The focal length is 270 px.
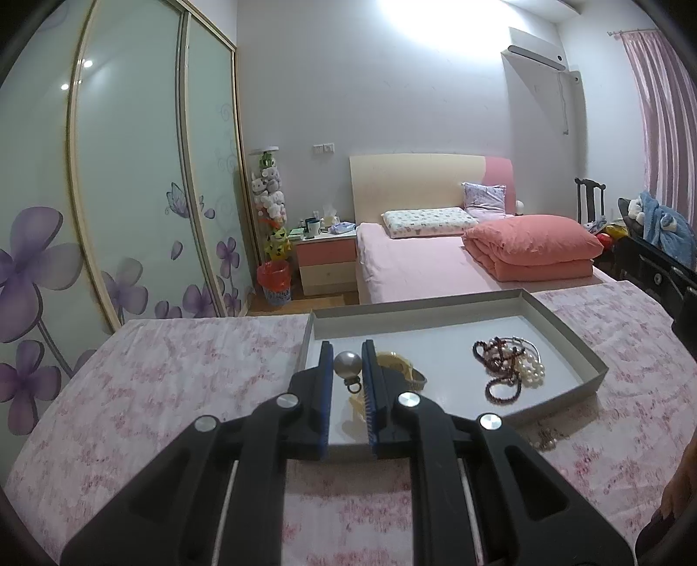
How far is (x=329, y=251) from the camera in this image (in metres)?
1.909

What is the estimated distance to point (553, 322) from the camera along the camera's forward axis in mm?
274

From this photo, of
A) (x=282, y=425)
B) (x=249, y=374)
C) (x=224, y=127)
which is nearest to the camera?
(x=282, y=425)

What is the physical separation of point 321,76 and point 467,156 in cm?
136.3

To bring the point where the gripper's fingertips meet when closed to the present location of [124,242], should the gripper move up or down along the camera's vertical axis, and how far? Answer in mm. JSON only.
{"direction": "up", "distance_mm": 195}

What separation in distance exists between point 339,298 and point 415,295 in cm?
97.6

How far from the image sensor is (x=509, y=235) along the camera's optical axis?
1.036m

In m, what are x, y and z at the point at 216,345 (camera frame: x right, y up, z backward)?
(-0.188, -0.089, -0.344)

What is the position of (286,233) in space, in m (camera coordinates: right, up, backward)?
(-0.476, 0.395, -2.018)

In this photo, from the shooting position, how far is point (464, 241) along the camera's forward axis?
1.467 metres

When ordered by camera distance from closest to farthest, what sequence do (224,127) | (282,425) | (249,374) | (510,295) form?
(282,425), (249,374), (510,295), (224,127)

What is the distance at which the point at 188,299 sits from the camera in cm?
120.3

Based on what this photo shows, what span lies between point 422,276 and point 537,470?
119.8cm

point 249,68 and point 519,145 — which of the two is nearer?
point 249,68

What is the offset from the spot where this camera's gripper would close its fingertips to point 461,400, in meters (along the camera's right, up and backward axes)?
(0.111, -0.079, -0.096)

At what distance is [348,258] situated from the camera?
75.76 inches

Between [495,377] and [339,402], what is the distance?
0.553 ft

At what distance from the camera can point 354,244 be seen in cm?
188.0

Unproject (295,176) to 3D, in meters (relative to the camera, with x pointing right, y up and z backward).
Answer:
(-0.422, 0.862, -2.001)

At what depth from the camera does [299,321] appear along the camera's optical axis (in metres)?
0.392

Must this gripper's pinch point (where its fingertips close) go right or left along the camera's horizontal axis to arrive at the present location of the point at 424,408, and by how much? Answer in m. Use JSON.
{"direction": "right", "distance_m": 0.023}

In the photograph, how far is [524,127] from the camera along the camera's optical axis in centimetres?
178.4

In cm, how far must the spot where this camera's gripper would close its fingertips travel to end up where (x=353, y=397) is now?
11.1

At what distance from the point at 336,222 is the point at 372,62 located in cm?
142.1

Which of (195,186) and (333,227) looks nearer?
(195,186)

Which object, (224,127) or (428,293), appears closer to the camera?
(428,293)

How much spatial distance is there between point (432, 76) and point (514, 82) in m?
0.879
